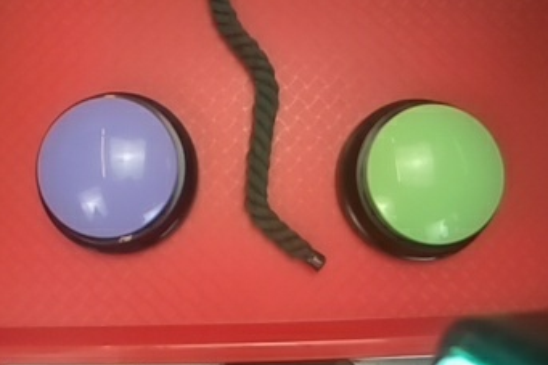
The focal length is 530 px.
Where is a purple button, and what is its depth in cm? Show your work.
Pixel: (110, 169)
Endpoints: (37, 159), (192, 185)
Apparent span = √((192 − 37)² + (185 − 159)²) = 157 px
Real span ≈ 8.1 cm
Distance = focal length × real span / apparent span = 530 × 8.1 / 157 = 27.3 cm
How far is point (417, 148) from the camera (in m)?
0.263
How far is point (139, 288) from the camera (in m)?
0.290
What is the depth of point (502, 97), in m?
0.302
